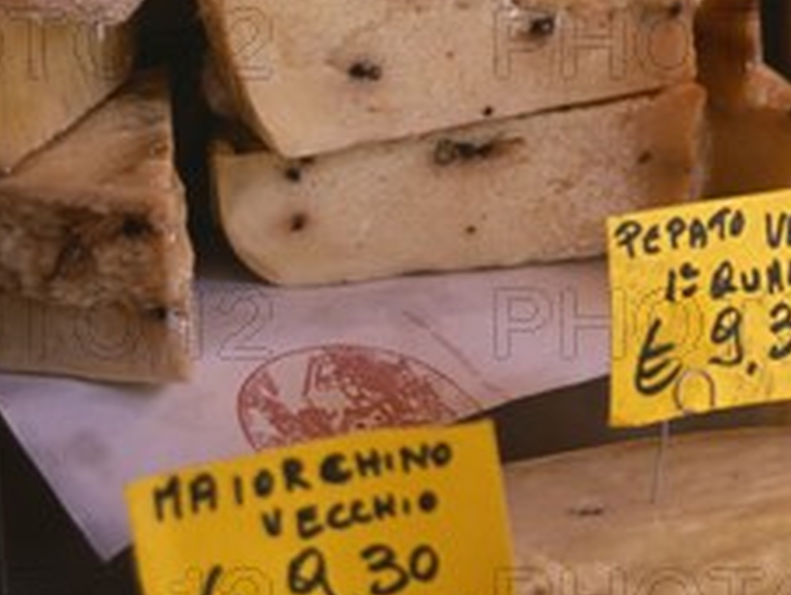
the price tag holder @ (327, 558) distance from viewpoint (cm)	96
